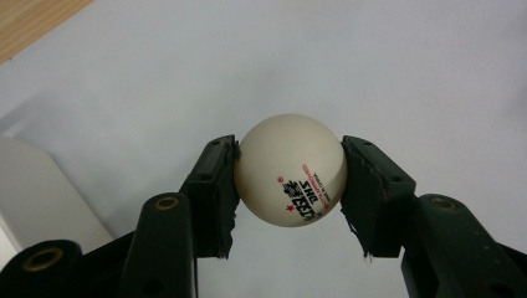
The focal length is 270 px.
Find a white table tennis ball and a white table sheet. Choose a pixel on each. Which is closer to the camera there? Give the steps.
White table tennis ball: at (290, 169), depth ≈ 8.6 cm
White table sheet: at (311, 56), depth ≈ 25.9 cm
Compare the depths: 8.6 < 25.9
Answer: white table tennis ball
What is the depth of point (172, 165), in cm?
23.4
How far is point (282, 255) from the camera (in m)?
0.22
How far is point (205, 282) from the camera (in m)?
0.21
